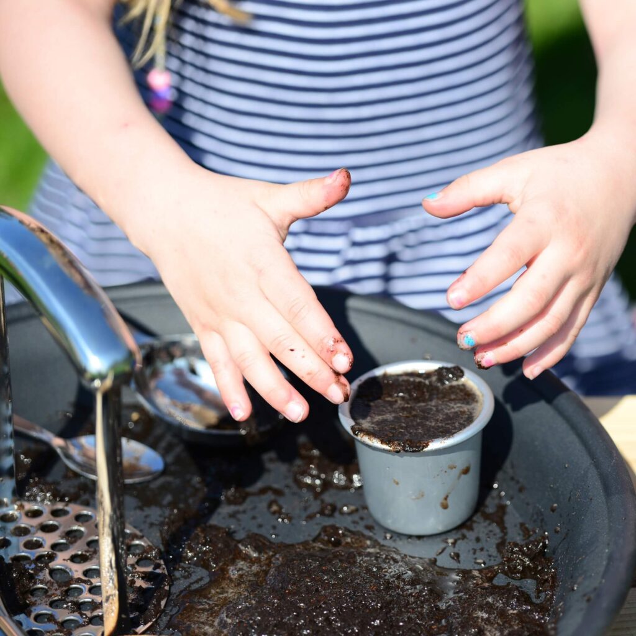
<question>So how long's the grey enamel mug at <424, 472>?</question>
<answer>80 mm.</answer>
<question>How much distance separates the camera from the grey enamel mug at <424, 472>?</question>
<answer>536 mm.</answer>
